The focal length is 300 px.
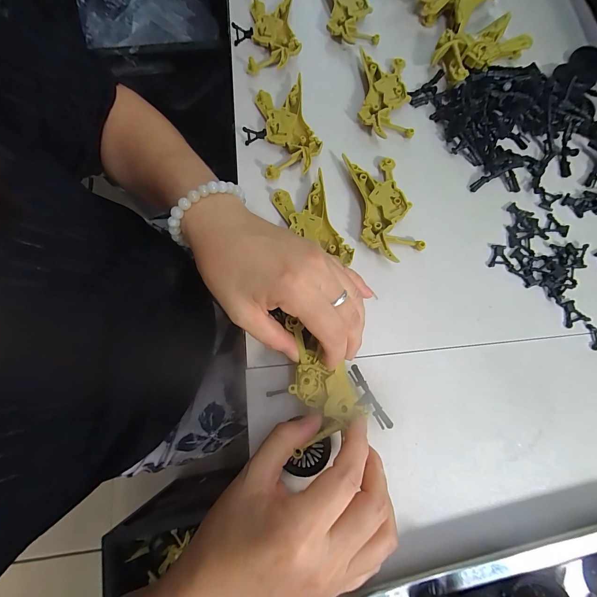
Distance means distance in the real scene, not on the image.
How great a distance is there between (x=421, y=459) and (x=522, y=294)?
0.16 m

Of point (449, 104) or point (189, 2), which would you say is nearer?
point (449, 104)

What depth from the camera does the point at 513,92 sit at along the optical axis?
0.858ft

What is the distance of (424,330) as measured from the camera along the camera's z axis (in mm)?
248

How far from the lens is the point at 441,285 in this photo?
256 millimetres

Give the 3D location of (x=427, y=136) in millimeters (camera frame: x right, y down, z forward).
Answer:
(126, -158, 283)

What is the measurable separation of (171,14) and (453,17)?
20.98 inches

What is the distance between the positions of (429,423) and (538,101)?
0.30 meters

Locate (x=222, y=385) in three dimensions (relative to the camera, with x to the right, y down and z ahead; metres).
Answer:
(-0.096, 0.109, 0.396)

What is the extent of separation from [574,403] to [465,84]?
0.29m

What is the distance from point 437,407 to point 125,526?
28.97 inches

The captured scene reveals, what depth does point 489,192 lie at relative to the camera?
271 mm

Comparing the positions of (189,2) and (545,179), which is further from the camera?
(189,2)

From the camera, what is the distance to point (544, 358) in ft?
0.80

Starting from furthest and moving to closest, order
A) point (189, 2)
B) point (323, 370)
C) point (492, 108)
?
1. point (189, 2)
2. point (492, 108)
3. point (323, 370)

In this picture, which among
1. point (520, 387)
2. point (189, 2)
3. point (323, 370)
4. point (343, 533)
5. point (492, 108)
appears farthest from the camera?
point (189, 2)

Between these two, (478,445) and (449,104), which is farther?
(449,104)

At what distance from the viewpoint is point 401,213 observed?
0.25 metres

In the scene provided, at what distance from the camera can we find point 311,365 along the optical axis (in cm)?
21.4

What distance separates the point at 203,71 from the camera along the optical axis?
473mm

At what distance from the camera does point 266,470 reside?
18.5 cm

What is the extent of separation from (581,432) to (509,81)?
0.30 metres

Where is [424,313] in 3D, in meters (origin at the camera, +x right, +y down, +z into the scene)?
(0.105, 0.012, 0.251)
